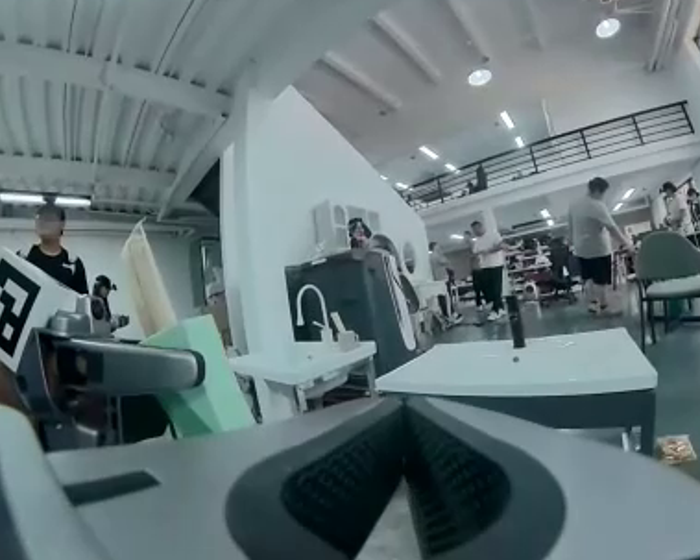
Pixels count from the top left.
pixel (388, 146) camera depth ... 24.8 ft
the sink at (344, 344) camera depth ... 4.4 ft
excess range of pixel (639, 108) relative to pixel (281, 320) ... 4.9 ft
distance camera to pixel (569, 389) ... 1.4 ft
